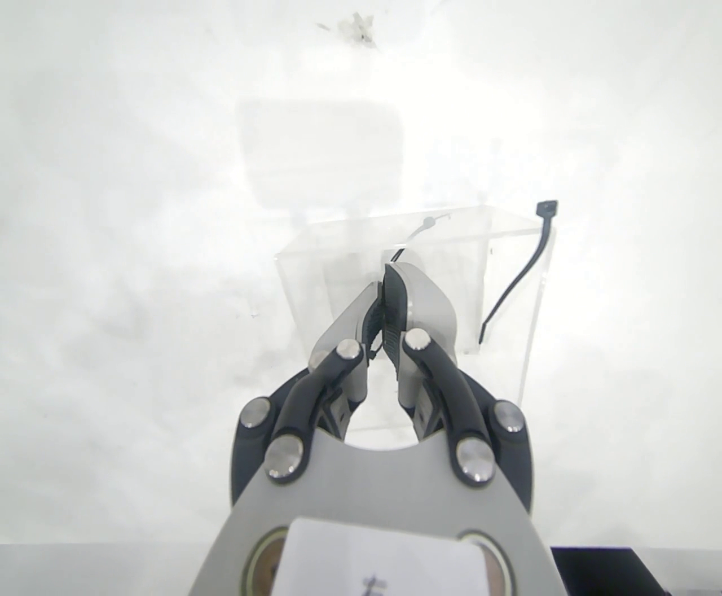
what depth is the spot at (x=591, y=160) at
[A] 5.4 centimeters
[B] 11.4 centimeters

B

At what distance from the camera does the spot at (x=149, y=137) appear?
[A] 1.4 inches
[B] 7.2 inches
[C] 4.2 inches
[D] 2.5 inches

C

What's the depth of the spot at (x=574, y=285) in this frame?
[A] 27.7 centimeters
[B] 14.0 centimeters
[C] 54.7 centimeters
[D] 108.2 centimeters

B

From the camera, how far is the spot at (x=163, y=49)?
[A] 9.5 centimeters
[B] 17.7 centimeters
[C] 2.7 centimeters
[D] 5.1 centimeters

A

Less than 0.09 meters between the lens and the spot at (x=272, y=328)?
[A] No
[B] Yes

A

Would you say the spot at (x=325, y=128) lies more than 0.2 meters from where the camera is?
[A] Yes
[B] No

B

